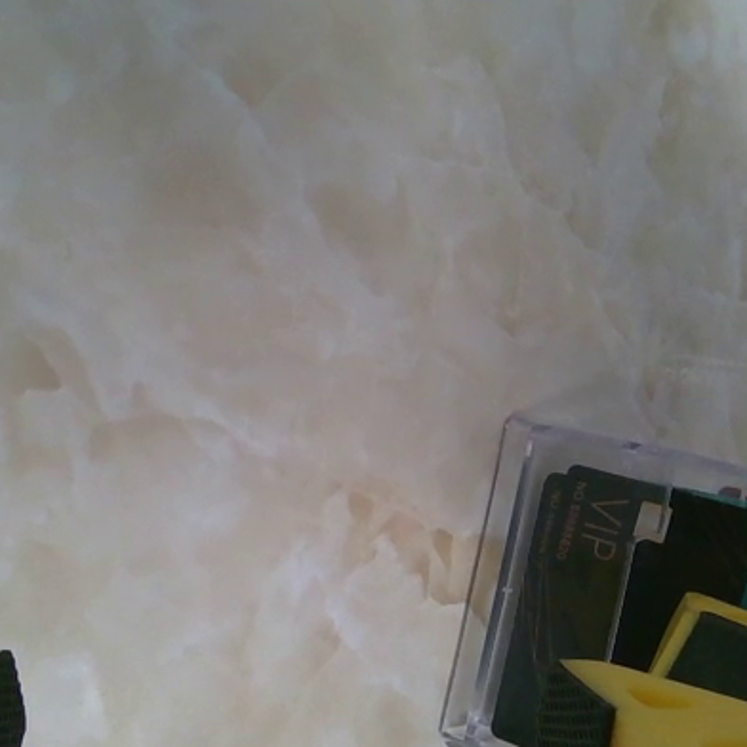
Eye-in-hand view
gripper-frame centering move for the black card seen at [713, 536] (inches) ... right 5.1 and down 2.2
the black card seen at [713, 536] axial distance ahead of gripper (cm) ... 11.5
